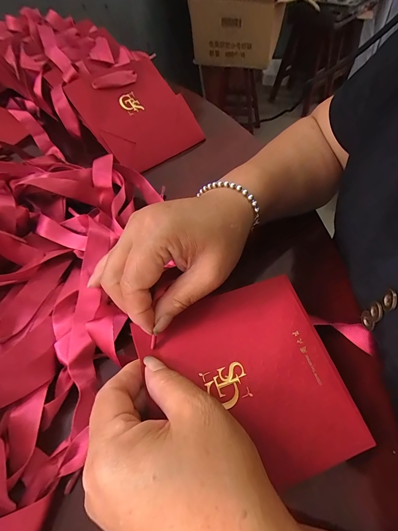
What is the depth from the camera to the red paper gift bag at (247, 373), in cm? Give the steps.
Edges: (205, 297), (303, 480)
Physical size across the view ≈ 14.8 cm
Size in pixels = √((303 − 205)² + (480 − 297)²) = 208 px
Focal length ≈ 280 px
Depth = focal length × physical size / size in pixels = 280 × 14.8 / 208 = 19.9 cm
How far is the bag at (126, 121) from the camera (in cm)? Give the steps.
Edges: (84, 74), (143, 172)
Physical size across the view ≈ 16.0 cm
Size in pixels = √((143 − 84)² + (172 − 74)²) = 114 px
Depth = focal length × physical size / size in pixels = 280 × 16.0 / 114 = 39.3 cm
